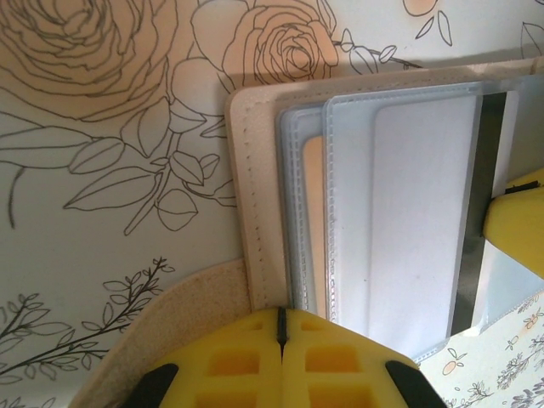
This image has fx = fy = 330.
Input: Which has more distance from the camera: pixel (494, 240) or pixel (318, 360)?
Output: pixel (494, 240)
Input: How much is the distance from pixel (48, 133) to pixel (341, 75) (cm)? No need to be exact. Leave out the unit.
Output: 7
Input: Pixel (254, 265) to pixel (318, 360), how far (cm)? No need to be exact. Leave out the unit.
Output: 3
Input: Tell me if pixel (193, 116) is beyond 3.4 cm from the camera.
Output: yes
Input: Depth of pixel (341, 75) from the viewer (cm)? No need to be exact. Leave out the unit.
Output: 8
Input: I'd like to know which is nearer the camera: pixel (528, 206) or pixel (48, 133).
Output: pixel (48, 133)
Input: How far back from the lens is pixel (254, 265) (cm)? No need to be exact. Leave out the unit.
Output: 8
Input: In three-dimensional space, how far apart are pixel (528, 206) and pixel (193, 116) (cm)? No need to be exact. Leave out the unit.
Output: 10
